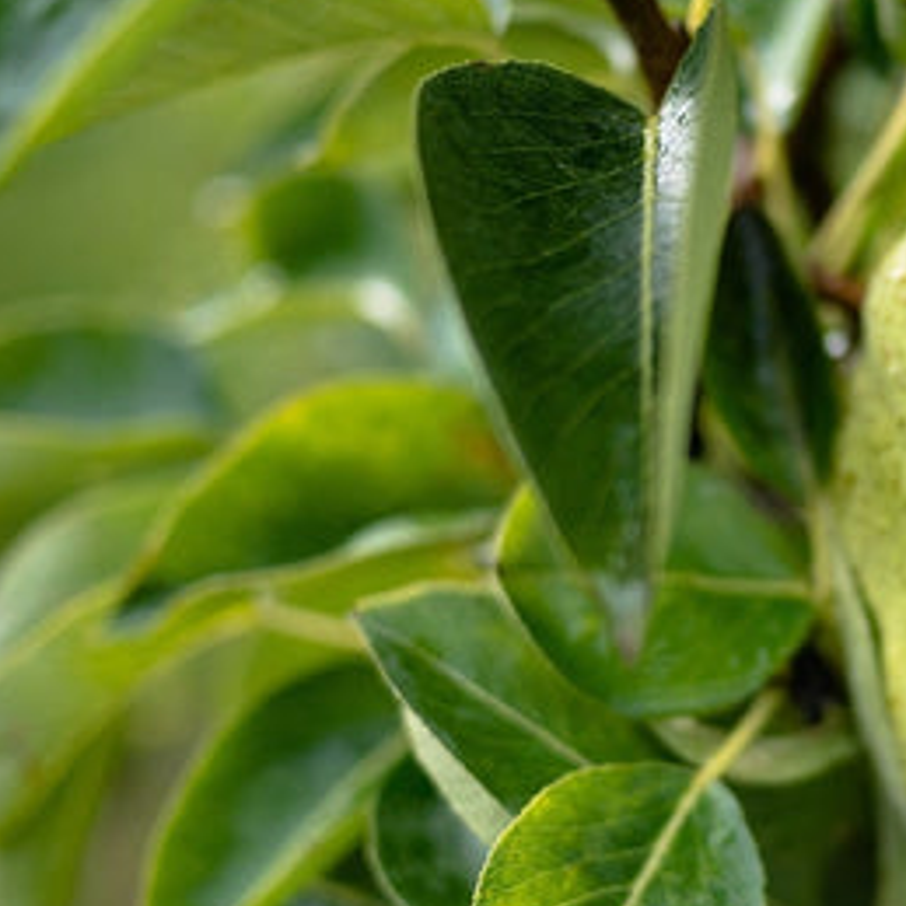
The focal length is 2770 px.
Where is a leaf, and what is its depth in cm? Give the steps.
Position in the image: (585, 285)
Opposite edges: (564, 75), (627, 641)
Span in the image = sqrt((627 - 564)^2 + (641 - 75)^2) = 569 px
Actual span ≈ 5.0 cm
Distance from the camera = focal length * actual span / span in the image = 2770 * 5.0 / 569 = 24.3 cm
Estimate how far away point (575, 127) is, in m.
0.25
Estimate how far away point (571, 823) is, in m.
0.27
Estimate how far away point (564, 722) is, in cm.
28.3
